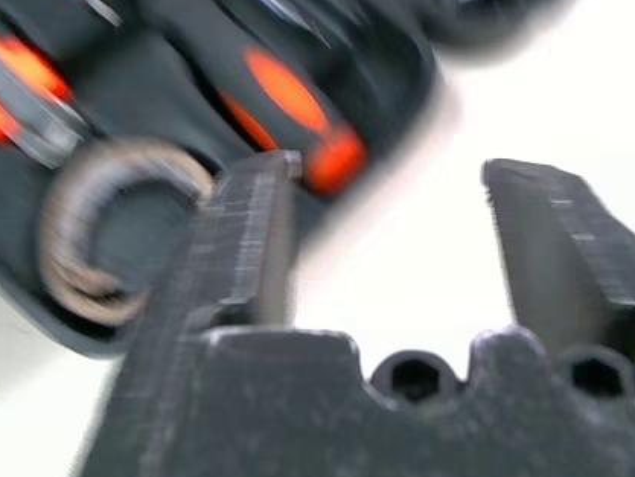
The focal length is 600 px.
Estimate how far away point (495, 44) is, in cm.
19.9
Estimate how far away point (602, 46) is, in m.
0.199
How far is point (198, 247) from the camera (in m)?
0.079
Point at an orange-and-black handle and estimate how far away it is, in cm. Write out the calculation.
Location: (270, 98)
Endpoints: (231, 114), (284, 62)
Apparent size = √((284 − 231)² + (114 − 62)²) = 74 px
Actual size ≈ 2.3 cm
Depth = focal length × actual size / apparent size = 600 × 2.3 / 74 = 18.6 cm
